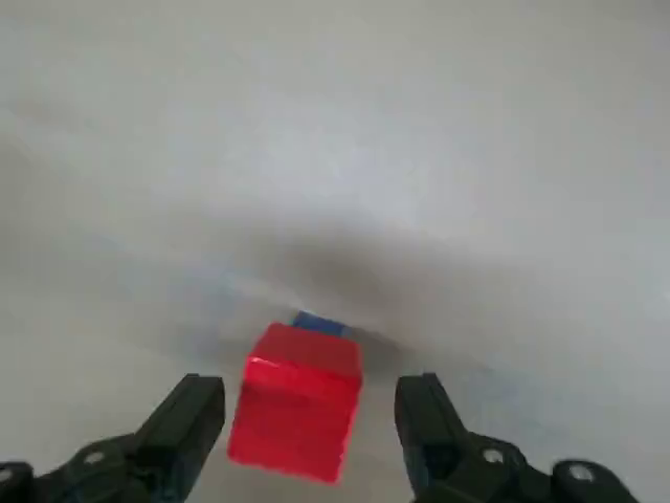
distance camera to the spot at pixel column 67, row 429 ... 28.1 cm
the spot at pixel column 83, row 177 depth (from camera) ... 26.3 cm
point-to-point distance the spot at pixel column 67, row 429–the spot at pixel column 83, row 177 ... 17.5 cm
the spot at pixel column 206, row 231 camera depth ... 26.4 cm
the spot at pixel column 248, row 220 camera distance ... 26.3 cm
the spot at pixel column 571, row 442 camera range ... 27.2 cm
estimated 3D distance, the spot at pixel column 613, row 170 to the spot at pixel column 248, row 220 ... 23.5 cm
